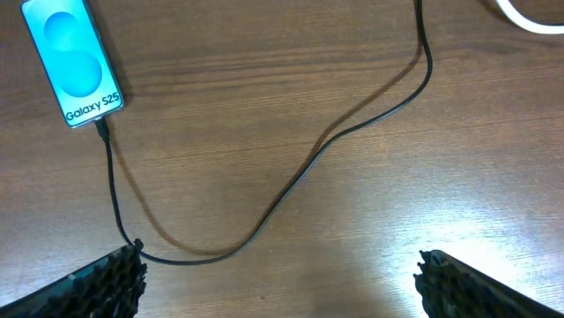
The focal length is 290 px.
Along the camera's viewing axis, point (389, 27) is 0.308 m out.
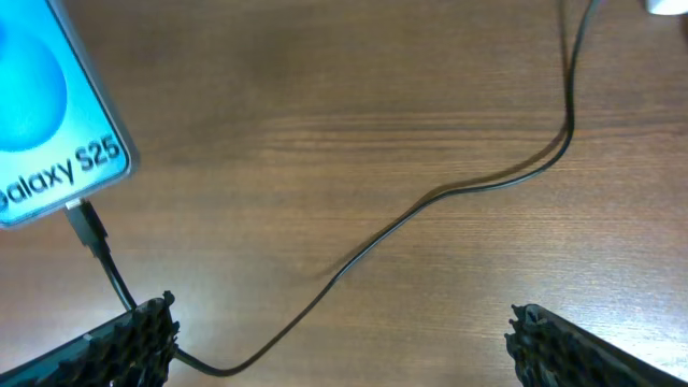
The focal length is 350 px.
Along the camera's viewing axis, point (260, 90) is 0.383 m out.
